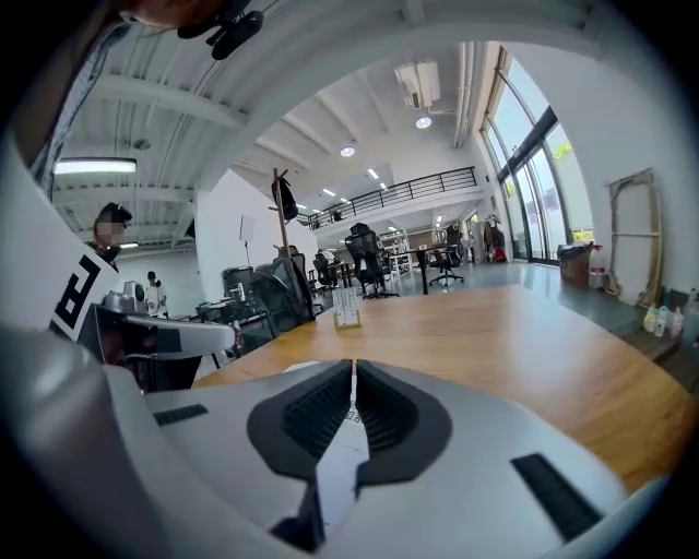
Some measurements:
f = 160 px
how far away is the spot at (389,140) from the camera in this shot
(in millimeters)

4389 mm.

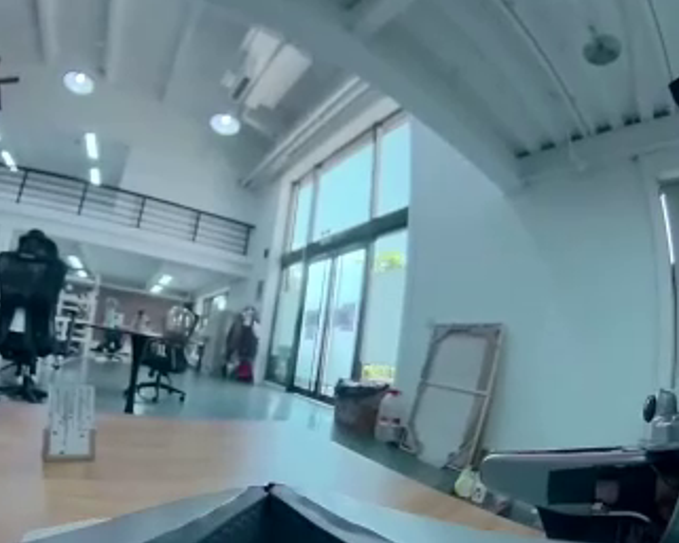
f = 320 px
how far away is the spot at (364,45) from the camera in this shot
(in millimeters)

1675 mm.

